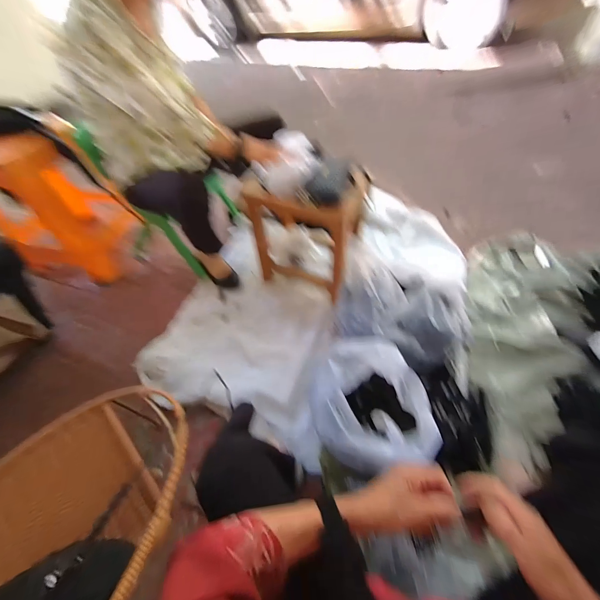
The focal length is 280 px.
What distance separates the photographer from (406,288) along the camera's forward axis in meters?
0.866

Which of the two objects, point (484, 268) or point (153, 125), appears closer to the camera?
point (153, 125)

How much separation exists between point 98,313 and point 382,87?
2514 mm

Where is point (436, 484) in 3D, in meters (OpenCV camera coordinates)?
(0.165, 0.223, 0.340)

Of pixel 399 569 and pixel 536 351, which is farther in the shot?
pixel 536 351

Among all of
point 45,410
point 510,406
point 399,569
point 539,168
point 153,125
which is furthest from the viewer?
point 539,168

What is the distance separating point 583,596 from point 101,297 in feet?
4.212

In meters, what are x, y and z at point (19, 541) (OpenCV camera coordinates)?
(-0.449, 0.387, 0.451)

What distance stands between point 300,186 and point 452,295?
55.7 cm

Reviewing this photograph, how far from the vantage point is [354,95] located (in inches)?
86.11

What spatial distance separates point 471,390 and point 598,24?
2284mm

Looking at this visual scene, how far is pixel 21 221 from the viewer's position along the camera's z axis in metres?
1.039

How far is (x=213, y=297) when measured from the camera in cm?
102.2

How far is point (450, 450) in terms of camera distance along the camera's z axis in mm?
669

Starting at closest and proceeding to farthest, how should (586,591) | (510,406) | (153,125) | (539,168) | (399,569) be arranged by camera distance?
(586,591) → (399,569) → (153,125) → (510,406) → (539,168)

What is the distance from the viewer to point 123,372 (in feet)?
3.403

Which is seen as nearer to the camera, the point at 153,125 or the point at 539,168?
the point at 153,125

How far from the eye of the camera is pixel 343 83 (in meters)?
2.212

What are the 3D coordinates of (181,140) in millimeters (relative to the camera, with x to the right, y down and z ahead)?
(-288, -385, 682)

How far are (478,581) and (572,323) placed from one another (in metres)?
0.769

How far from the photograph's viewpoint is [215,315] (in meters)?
0.965

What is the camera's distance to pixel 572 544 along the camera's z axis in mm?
506

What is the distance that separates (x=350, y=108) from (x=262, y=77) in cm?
79.8
